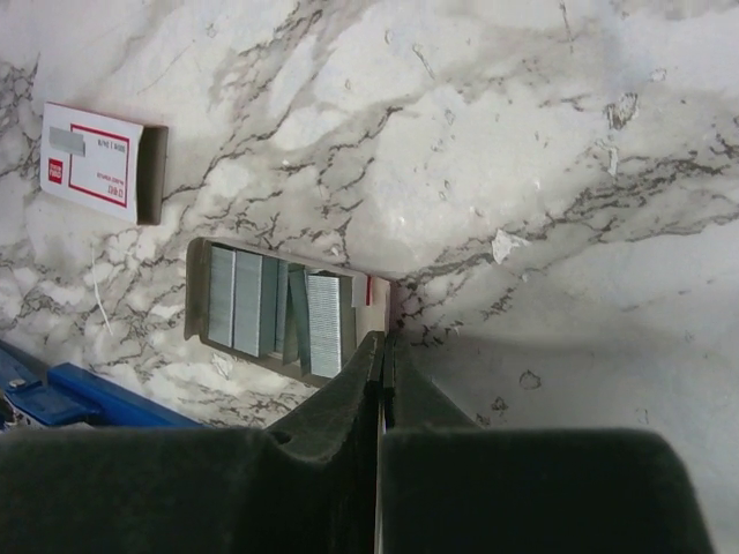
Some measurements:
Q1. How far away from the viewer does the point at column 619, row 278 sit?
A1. 11.8 cm

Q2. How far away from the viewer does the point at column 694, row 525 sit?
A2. 2.9 cm

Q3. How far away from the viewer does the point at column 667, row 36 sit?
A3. 10.7 cm

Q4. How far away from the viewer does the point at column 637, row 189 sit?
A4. 11.4 cm

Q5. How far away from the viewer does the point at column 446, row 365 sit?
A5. 14.6 cm

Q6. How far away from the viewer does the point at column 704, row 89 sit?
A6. 10.5 cm

